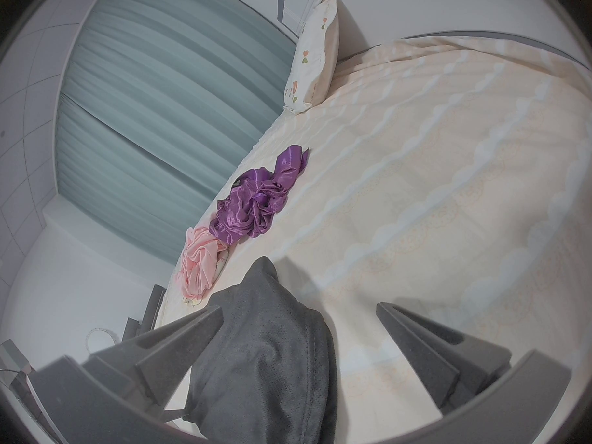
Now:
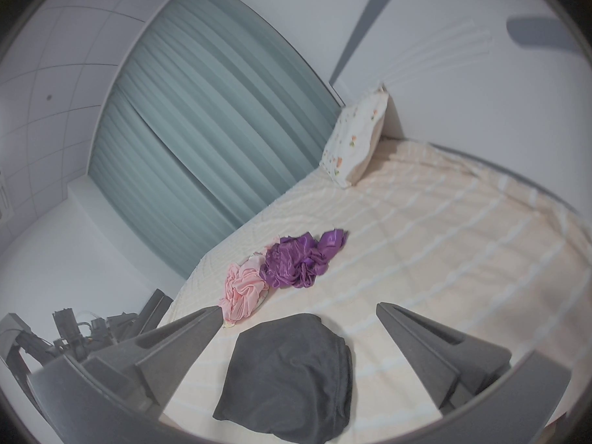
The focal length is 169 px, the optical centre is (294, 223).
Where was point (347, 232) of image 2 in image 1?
[308, 150]
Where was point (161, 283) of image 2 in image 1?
[157, 278]
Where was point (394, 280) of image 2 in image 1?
[381, 183]
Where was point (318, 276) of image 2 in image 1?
[275, 215]
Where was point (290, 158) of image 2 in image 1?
[253, 112]
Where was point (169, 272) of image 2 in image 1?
[162, 265]
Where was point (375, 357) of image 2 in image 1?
[368, 332]
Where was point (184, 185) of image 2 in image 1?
[149, 170]
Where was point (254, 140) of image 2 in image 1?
[209, 102]
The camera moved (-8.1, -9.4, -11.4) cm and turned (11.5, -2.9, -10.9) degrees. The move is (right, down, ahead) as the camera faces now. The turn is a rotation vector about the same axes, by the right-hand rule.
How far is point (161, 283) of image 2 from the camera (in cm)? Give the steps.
Match in image 1: (157, 278)
Lens distortion: too large to triangulate
Depth ~ 222.6 cm
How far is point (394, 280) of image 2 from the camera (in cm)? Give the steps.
Match in image 1: (381, 183)
Lens distortion: too large to triangulate
Depth ~ 27.3 cm
